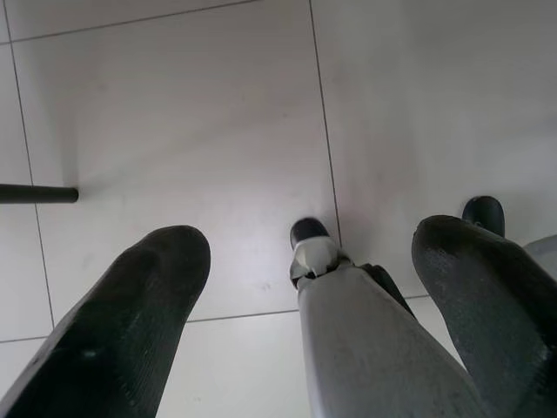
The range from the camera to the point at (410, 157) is 25 inches.
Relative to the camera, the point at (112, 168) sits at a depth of 26 inches.
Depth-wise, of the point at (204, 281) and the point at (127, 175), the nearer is the point at (204, 281).
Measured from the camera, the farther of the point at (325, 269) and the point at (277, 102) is the point at (277, 102).
